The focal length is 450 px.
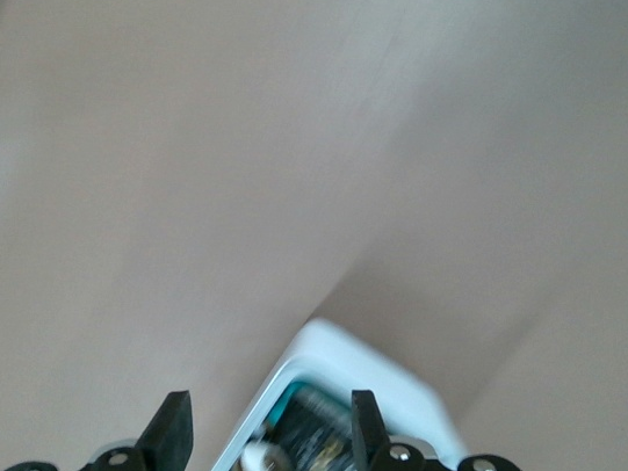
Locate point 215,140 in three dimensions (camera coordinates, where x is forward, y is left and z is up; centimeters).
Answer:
(39.9, 8.8, 8.4)

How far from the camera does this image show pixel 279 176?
0.398 meters

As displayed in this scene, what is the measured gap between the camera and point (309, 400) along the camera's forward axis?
12.10 inches

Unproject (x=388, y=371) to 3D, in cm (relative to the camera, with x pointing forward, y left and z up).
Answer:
(38.7, -6.4, -11.8)

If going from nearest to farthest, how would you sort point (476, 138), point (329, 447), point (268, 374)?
1. point (329, 447)
2. point (476, 138)
3. point (268, 374)

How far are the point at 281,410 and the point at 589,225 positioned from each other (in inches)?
11.72

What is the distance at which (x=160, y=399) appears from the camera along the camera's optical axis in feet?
1.400

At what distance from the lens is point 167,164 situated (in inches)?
15.87

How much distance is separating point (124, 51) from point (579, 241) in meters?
0.430

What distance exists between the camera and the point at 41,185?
0.414 meters

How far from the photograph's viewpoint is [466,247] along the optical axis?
0.394 meters

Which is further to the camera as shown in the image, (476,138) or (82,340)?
(82,340)

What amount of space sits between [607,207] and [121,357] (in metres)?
0.459

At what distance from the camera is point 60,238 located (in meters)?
0.417

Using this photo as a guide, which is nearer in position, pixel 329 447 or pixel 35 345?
pixel 329 447

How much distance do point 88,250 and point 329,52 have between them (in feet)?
0.931

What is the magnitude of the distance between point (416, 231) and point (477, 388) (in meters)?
0.154

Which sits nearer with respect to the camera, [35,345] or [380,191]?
[380,191]

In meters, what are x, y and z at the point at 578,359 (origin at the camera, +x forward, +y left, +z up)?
(0.398, -0.233, -0.109)

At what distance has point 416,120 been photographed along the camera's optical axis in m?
0.387

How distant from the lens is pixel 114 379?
0.428 m

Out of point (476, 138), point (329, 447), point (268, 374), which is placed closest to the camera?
point (329, 447)

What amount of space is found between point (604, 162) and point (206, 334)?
0.378 meters
